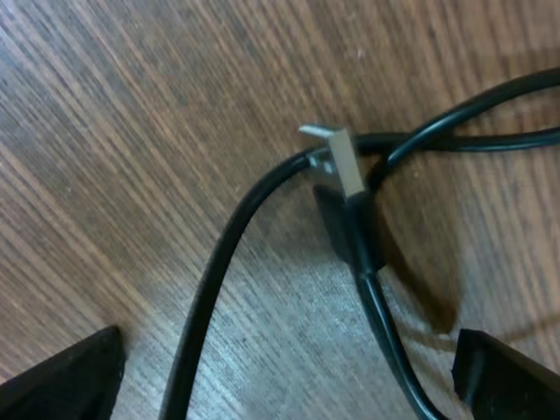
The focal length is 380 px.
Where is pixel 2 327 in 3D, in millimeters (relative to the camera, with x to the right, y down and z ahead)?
(-67, 29, 94)

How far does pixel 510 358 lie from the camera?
0.074m

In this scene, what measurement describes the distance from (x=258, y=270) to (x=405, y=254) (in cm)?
3.5

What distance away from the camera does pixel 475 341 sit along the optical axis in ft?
0.284

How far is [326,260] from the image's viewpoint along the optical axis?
9.0 centimetres

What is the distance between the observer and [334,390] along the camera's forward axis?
0.107 m

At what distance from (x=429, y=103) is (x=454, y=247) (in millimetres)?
36

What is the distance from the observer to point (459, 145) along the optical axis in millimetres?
78

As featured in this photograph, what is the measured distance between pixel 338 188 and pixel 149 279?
0.162 feet

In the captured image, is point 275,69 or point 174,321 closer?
point 275,69

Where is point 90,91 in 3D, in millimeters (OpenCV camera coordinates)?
(-36, -22, 73)

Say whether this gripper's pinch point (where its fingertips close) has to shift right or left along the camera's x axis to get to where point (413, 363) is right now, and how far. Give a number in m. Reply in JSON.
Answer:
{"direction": "right", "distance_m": 0.034}

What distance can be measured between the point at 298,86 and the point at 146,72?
0.029m

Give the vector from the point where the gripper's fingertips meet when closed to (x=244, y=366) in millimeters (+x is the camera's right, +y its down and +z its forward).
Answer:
(-13, 8, 7)

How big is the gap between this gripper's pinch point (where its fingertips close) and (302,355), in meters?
0.008

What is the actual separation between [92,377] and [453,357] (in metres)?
0.092

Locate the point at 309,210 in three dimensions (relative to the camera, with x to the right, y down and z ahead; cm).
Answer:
(0.7, 0.0, 8.4)

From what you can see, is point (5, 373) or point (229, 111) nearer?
point (229, 111)

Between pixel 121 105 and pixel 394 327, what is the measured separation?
0.081 m

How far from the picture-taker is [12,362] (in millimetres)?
99

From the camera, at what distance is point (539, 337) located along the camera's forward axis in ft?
0.334

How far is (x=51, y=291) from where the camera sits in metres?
0.091

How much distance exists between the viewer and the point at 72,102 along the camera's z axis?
0.241 feet
